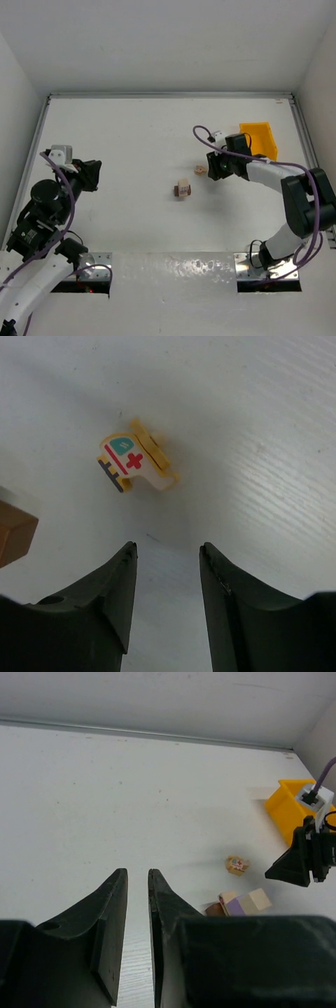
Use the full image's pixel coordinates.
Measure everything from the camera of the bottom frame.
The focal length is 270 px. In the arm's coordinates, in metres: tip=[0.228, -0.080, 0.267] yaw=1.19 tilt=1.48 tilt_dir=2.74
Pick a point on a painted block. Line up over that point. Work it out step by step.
Painted block: at (236, 865)
Going straight down, the gripper lands at: (88, 964)
Error right in the picture ≈ 0.256 m
Error up in the picture ≈ 0.189 m
Picture right, in the arm's axes = (cos(yaw), sin(yaw)) = (cos(1.19), sin(1.19)) = (0.372, 0.928)
Picture up, in the arm's axes = (-sin(yaw), cos(yaw)) = (-0.928, 0.372)
Move = error right × picture right + error up × picture up = 0.256 × (0.372, 0.928) + 0.189 × (-0.928, 0.372) = (-0.080, 0.308) m
New position = tip + move = (0.228, -0.080) + (-0.080, 0.308) = (0.148, 0.228) m
Length of the move = √((-0.080)² + 0.308²) = 0.318 m
Lined up before moving (within 0.02 m)? 0.318 ≥ 0.02, so no
